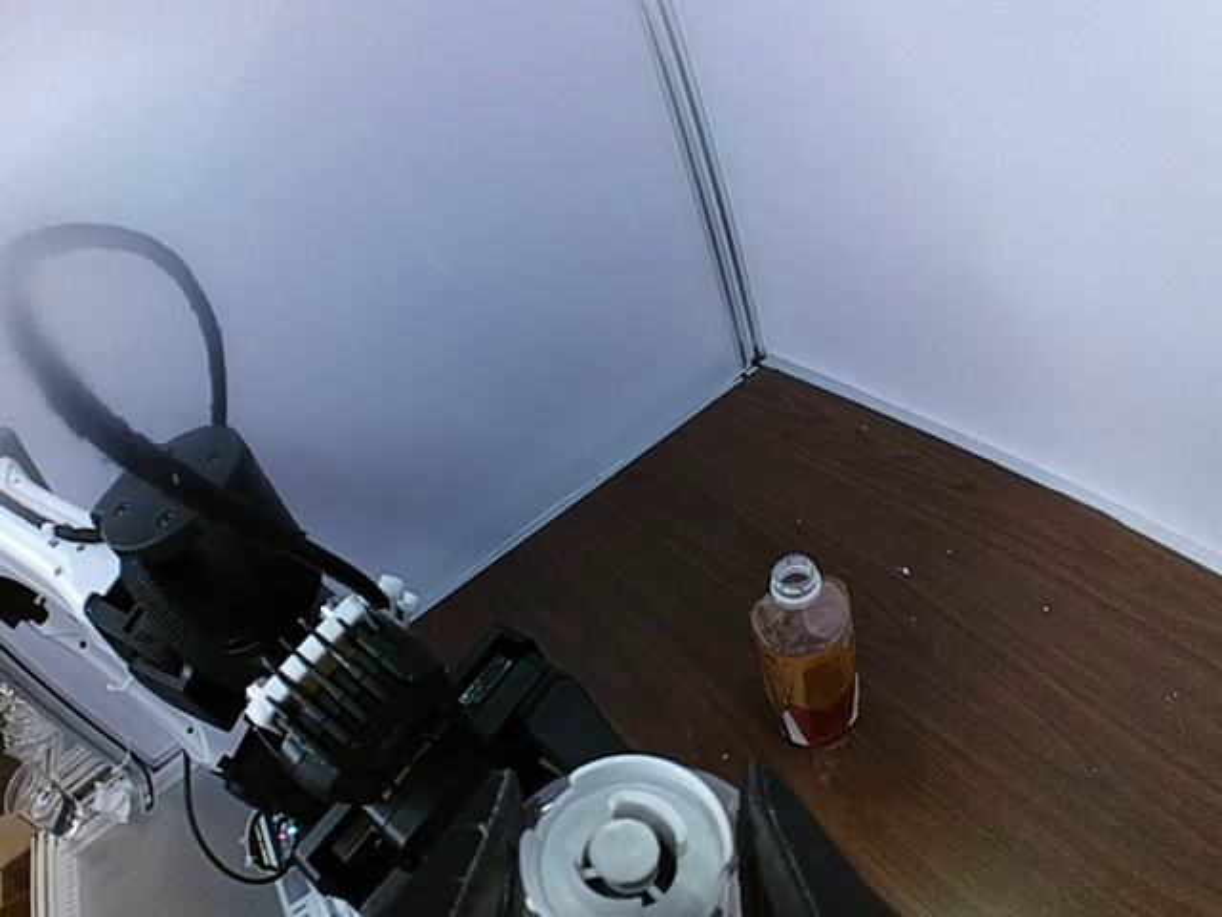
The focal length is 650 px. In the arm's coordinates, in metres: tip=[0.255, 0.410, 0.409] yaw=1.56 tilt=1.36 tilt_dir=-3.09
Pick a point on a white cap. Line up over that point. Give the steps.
White cap: pixel (634, 839)
Where the gripper would land: below the picture
Offset right in the picture ≈ 0.003 m
Offset up in the picture ≈ -0.011 m (as if seen from straight overhead; perspective puts the point's pixel above the landing spot)
Picture right, in the arm's axes = (cos(yaw), sin(yaw)) = (cos(1.56), sin(1.56)) = (0.011, 1.000)
Picture up, in the arm's axes = (-sin(yaw), cos(yaw)) = (-1.000, 0.011)
Move = offset right × picture right + offset up × picture up = 0.003 × (0.011, 1.000) + (-0.011) × (-1.000, 0.011) = (0.011, 0.003) m
Goal = tip + move = (0.255, 0.410) + (0.011, 0.003) = (0.266, 0.413) m
Distance to move = √(0.011² + 0.003²) = 0.011 m
Lined up before the move (within 0.02 m)? 0.011 < 0.02, so yes
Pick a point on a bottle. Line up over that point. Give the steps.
Bottle: pixel (804, 616)
Where the gripper would land: below the picture
Offset right in the picture ≈ 0.043 m
Offset up in the picture ≈ 0.203 m
Picture right, in the arm's axes = (cos(yaw), sin(yaw)) = (cos(1.56), sin(1.56)) = (0.011, 1.000)
Picture up, in the arm's axes = (-sin(yaw), cos(yaw)) = (-1.000, 0.011)
Move = offset right × picture right + offset up × picture up = 0.043 × (0.011, 1.000) + 0.203 × (-1.000, 0.011) = (-0.203, 0.045) m
Goal = tip + move = (0.255, 0.410) + (-0.203, 0.045) = (0.052, 0.455) m
Distance to move = √((-0.203)² + 0.045²) = 0.208 m
Lined up before the move (within 0.02 m)? 0.208 ≥ 0.02, so no
